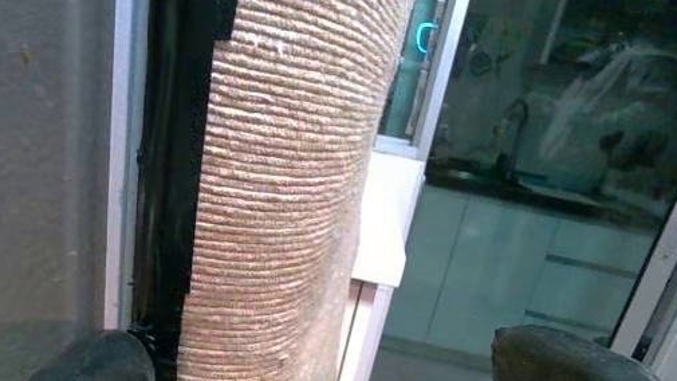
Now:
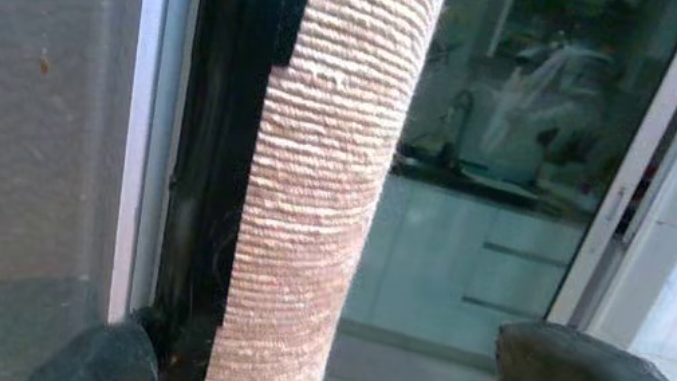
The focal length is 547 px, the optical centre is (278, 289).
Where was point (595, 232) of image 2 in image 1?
[667, 238]
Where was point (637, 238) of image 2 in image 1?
out of view
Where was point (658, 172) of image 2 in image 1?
out of view
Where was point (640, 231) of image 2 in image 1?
out of view
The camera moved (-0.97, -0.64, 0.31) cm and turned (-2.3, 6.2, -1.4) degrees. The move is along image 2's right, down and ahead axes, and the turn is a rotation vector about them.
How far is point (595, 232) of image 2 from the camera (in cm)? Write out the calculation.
Same point in image 1: (667, 238)
Lens distortion: small
Corrected for the turn = (667, 238) rotated by (2.3, -6.2, 1.4) degrees = (587, 228)
Parallax in x = 587 - 595 = -8 px, too small to triangulate
Estimated depth ≈ 113.0 cm
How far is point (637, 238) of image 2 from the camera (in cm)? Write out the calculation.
Same point in image 1: out of view, so can't triangulate
Estimated depth ≈ 109.1 cm
